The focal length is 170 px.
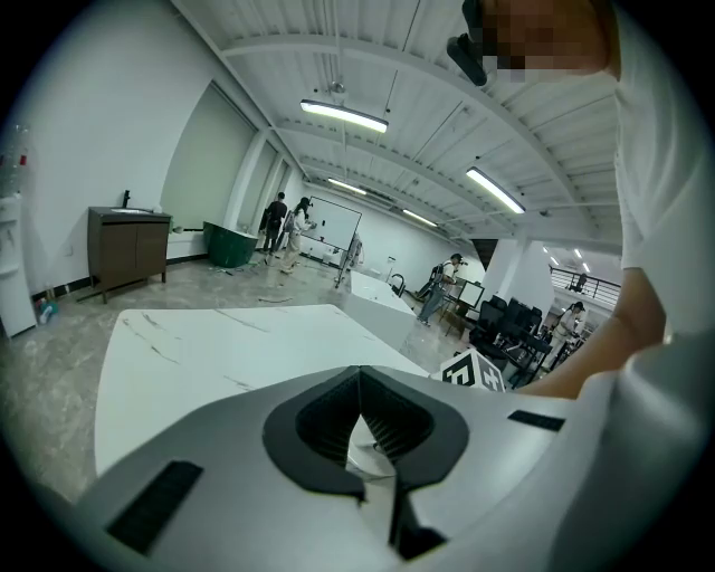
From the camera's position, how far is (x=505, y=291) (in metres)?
3.05

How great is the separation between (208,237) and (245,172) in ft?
4.93

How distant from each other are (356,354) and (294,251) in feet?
10.97

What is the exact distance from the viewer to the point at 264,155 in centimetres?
302.2

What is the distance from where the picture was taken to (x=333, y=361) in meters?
0.41

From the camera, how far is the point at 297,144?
11.095ft

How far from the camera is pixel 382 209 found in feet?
14.76

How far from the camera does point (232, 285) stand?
2.06 metres

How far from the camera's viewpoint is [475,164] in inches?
80.10

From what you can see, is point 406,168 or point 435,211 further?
point 435,211

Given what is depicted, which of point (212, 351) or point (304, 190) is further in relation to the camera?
point (304, 190)

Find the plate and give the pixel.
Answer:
(368, 456)

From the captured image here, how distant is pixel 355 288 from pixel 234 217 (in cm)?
299.7

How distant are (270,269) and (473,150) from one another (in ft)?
13.73

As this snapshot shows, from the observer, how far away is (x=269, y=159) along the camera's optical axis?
10.769 feet

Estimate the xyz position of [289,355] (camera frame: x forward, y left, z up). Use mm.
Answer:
(370, 163, -171)

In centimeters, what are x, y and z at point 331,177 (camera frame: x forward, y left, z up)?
(447.1, 79.8, 320.5)
